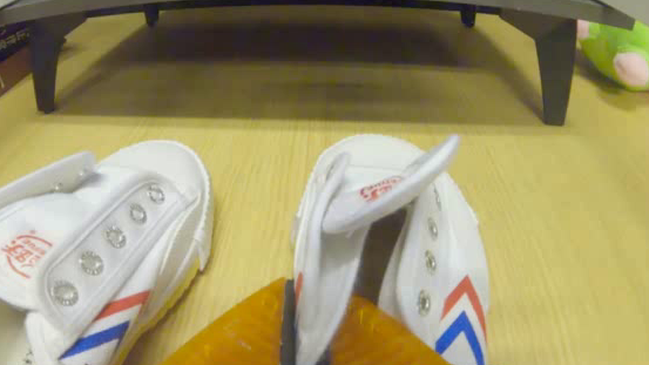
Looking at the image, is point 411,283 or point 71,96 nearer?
point 411,283

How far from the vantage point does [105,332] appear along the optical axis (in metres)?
0.100

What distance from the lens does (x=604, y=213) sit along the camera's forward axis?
20.3cm

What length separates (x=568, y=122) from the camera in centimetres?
27.6

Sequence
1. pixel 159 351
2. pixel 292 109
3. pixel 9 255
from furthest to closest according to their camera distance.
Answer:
1. pixel 292 109
2. pixel 159 351
3. pixel 9 255

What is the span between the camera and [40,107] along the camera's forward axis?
0.859 ft

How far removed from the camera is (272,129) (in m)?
0.260

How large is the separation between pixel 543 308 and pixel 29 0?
0.398 metres

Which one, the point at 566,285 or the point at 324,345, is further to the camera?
the point at 566,285

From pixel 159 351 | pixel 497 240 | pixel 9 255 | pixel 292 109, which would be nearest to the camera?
pixel 9 255

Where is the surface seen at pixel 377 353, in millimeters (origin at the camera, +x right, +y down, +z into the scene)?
(16, 57, 99)

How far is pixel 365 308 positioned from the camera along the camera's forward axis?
0.405ft

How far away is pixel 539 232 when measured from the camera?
0.194m

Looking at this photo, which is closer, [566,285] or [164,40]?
[566,285]

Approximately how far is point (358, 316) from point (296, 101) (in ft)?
0.688

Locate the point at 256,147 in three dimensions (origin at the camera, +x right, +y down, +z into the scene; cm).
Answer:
(-4.5, -2.6, 24.5)

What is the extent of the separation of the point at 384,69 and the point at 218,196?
0.678ft

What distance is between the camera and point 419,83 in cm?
31.0

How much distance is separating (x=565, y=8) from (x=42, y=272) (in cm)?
28.8

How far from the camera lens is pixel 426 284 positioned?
0.403 feet

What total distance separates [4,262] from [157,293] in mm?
62

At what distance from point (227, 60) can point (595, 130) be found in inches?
13.98

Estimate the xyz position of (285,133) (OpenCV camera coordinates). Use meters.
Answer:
(-0.027, -0.038, 0.257)
